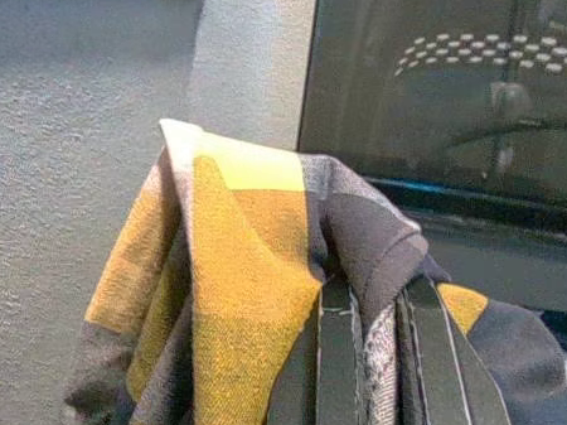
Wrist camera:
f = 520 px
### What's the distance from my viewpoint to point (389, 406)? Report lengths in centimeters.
7.6cm

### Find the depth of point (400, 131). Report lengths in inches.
18.3in

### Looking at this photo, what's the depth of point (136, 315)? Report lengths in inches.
4.4in

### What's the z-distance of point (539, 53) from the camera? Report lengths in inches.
16.9in

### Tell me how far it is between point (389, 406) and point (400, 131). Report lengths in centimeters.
41.3cm

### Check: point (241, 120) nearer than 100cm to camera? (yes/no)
Yes

